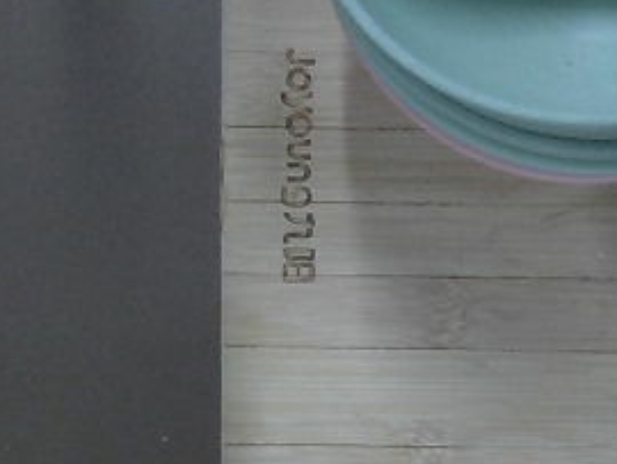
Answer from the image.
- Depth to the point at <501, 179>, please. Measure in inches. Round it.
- That's 13 inches.
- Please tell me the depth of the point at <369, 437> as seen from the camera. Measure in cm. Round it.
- It's roughly 33 centimeters from the lens.
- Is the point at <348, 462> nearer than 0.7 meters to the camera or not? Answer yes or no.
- yes
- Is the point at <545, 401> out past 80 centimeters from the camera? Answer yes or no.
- no
